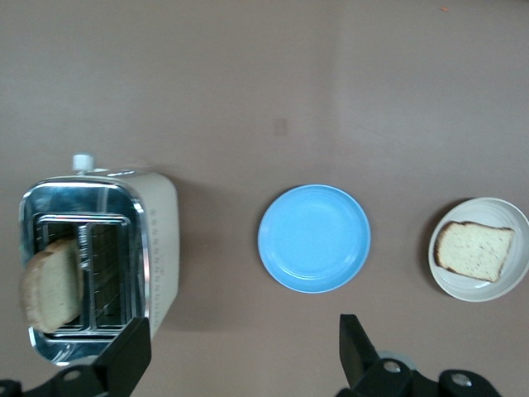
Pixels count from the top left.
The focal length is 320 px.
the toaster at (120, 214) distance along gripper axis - 22.2cm
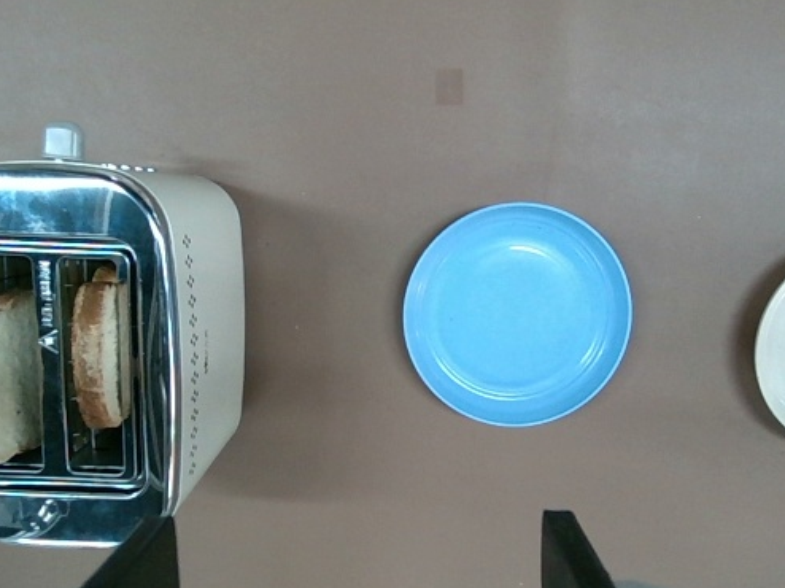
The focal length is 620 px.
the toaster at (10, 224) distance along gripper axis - 20.6cm
